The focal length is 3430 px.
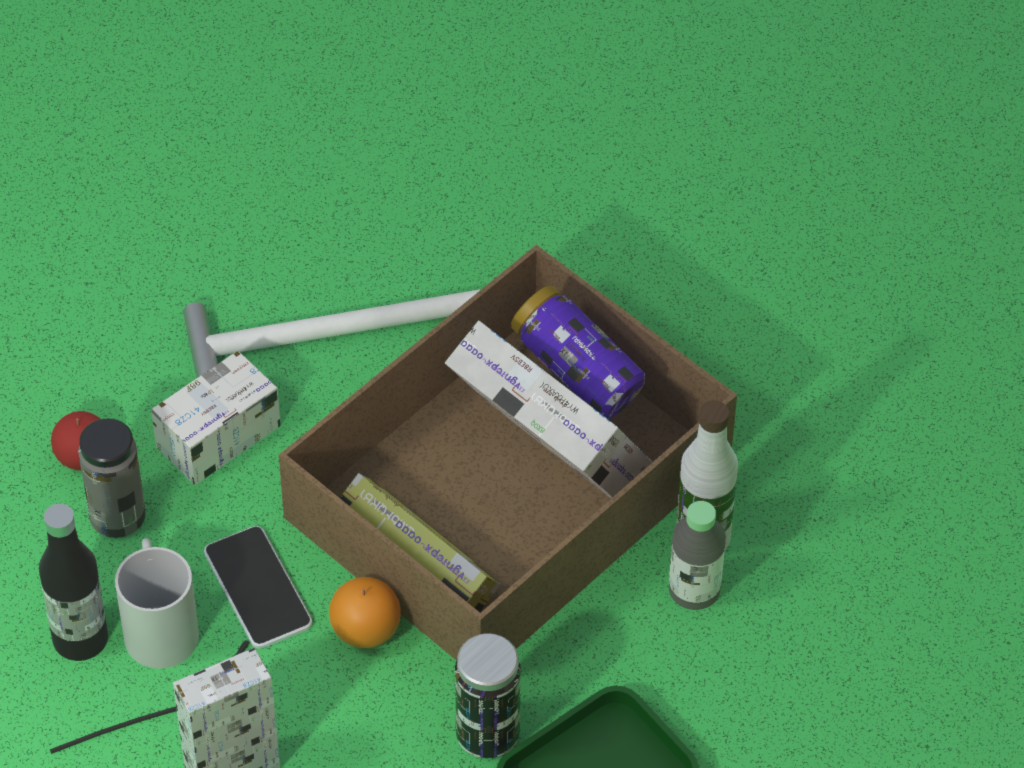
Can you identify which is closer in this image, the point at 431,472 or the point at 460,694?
the point at 460,694

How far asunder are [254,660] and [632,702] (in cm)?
42.4

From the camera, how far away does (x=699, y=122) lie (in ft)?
13.465

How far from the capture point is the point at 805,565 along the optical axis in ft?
12.238

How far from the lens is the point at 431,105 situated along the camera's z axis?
4.117 meters

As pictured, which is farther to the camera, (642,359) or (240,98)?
(240,98)

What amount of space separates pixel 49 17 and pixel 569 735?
3.906 ft

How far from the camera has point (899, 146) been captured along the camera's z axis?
4084mm

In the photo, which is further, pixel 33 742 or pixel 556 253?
pixel 556 253

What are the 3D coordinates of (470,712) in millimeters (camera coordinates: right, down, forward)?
(-42, 336, 3513)

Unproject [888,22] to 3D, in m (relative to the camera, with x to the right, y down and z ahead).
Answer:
(0.461, -0.442, 4.201)

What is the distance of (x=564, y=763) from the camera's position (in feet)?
11.740

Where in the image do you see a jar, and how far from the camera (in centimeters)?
[578,352], 372.0 centimeters

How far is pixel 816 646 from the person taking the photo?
3669mm

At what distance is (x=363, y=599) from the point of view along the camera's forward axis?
11.868 feet

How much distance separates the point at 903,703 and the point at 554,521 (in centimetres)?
43.2

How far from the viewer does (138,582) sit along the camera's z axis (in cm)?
364.0

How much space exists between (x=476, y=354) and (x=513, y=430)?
161 millimetres
